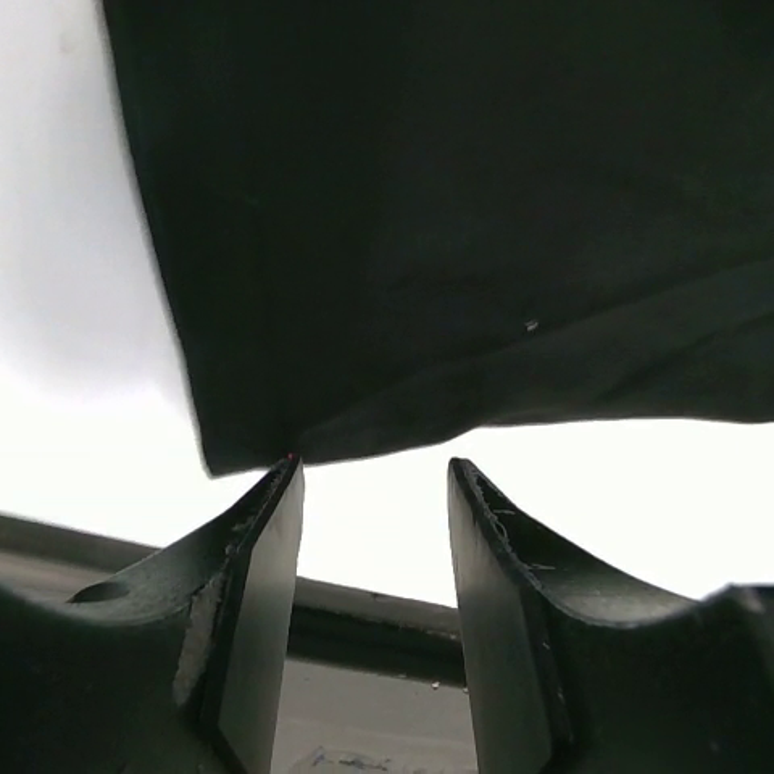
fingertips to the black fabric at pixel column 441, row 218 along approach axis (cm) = 3
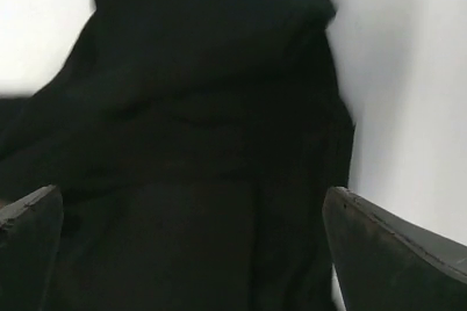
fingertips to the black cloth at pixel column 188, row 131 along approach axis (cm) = 10
